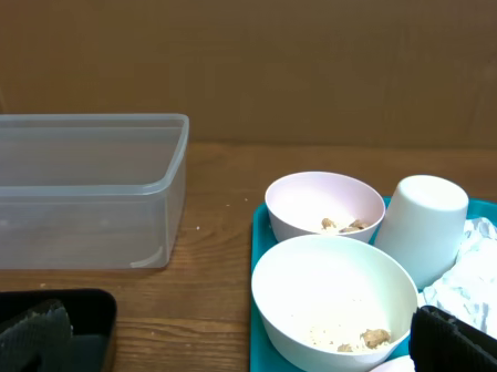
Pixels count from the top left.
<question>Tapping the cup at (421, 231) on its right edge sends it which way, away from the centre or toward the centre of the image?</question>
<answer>Toward the centre.</answer>
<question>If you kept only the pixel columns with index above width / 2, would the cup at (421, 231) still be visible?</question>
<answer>Yes.</answer>
